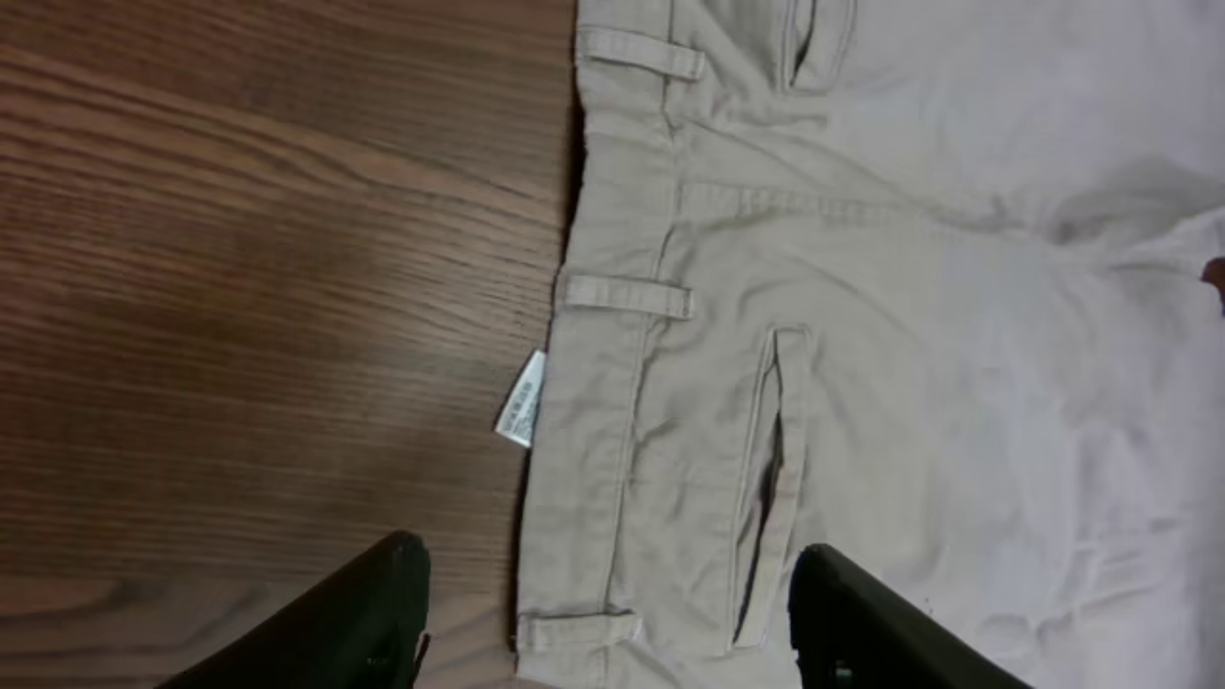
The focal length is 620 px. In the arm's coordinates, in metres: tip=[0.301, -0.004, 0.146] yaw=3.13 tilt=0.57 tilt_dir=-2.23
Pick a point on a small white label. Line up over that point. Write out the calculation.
Small white label: at (521, 395)
Spot straight below the gripper: (466, 426)
Error right in the image ≈ 0.022 m
Error up in the image ≈ 0.011 m
Image right, in the arm's axes = (cos(yaw), sin(yaw)) = (cos(3.13), sin(3.13)) = (-1.000, 0.012)
Image up, in the arm's axes = (-sin(yaw), cos(yaw)) = (-0.012, -1.000)
Move = error right * image right + error up * image up = 0.022 * (-1.000, 0.012) + 0.011 * (-0.012, -1.000) = (-0.022, -0.011) m
Goal = tip + move = (0.301, -0.004) + (-0.022, -0.011) = (0.279, -0.015) m
Distance to move = sqrt((-0.022)^2 + (-0.011)^2) = 0.025 m
Already lined up (within 0.02 m)? 0.025 >= 0.02, so no
